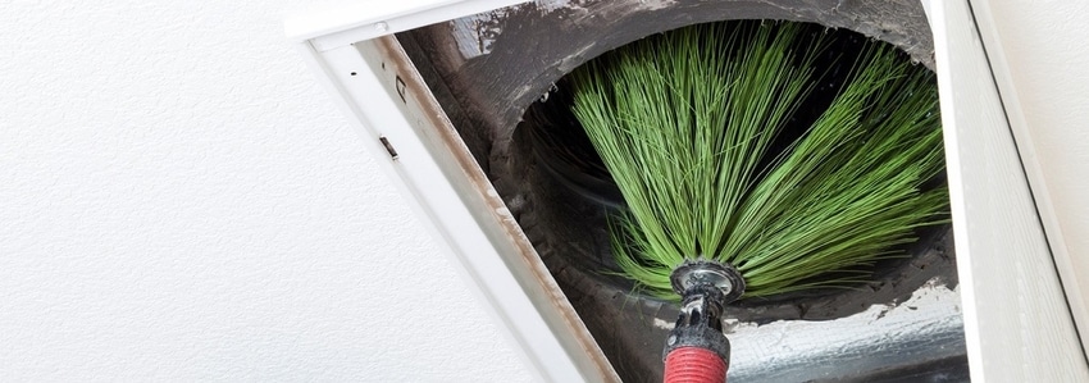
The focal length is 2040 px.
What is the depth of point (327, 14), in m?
1.254
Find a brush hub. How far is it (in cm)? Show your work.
Position in the image: (709, 278)
Opposite edges: (670, 274), (743, 283)
Size in the image = sqrt((743 - 670)**2 + (283 - 274)**2) = 74 px
Physical size ~ 5.0 cm
Distance from the camera = focal length * physical size / size in the image = 2040 * 5.0 / 74 = 137.8 cm
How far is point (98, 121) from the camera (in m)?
1.376
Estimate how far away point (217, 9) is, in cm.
129.0
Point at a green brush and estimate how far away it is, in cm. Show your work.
Position in the image: (737, 168)
Opposite edges: (583, 127), (944, 188)
Size in the image = sqrt((944 - 583)**2 + (188 - 127)**2) = 366 px
Physical size ~ 25.1 cm
Distance from the camera = focal length * physical size / size in the image = 2040 * 25.1 / 366 = 139.9 cm
